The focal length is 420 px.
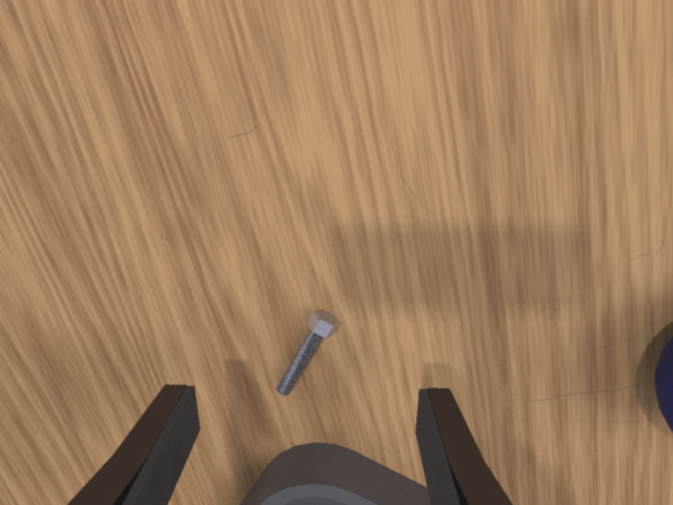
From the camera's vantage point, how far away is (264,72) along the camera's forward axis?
0.437ft

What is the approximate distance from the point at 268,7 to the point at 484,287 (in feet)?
0.385

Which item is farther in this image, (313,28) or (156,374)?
(156,374)

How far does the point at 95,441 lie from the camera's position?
7.29 inches

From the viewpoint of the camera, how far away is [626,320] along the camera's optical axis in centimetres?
15.6

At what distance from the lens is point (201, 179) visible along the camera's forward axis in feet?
0.477

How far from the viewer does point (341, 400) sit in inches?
6.80

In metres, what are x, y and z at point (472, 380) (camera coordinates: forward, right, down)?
(0.167, 0.054, 0.051)

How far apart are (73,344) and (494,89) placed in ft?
0.598

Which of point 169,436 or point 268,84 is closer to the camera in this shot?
point 169,436

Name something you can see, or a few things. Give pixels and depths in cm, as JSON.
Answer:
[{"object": "bolt", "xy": [320, 329], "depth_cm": 15.2}]

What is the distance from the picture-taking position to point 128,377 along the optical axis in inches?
6.82

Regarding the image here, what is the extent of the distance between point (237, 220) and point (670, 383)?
6.00 inches

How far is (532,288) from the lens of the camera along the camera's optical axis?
0.153m

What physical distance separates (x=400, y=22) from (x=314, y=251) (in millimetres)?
78

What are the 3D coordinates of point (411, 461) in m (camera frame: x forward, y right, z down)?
(0.182, 0.032, 0.090)

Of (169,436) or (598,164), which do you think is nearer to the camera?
(169,436)

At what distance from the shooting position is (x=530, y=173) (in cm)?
14.0
